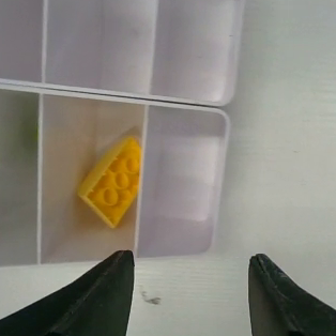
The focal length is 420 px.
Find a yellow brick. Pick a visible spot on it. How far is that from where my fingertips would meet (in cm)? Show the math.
Where the fingertips would meet: pixel (187, 260), depth ≈ 14.9 cm
Yellow brick: pixel (114, 181), depth ≈ 29.1 cm
Ahead = object depth − fingertip depth = 29.1 − 14.9 = 14.2 cm
Right of the fingertips ≈ -5.7 cm
Down from the fingertips ≈ -3.9 cm
Distance = √(ahead² + right² + down²) = √(14.2² + (-5.7)² + (-3.9)²) = 15.8 cm
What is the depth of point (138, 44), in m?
0.307
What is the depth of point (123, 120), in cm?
31.7
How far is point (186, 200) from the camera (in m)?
0.333
